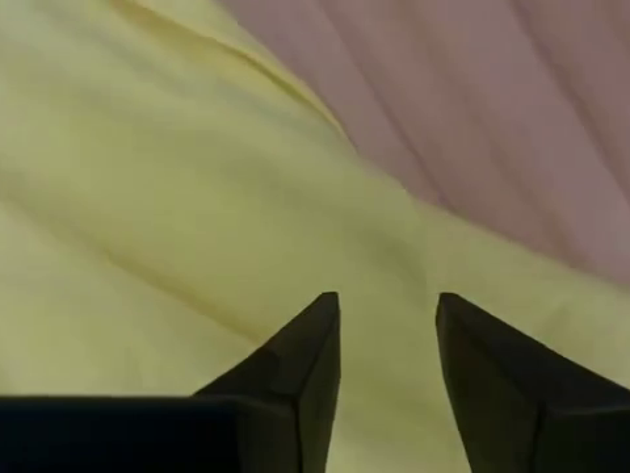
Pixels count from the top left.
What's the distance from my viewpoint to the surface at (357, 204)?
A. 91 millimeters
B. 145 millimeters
B
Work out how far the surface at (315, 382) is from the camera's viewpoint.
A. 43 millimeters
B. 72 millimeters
B
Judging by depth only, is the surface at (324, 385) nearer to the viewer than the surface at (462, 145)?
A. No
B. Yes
B
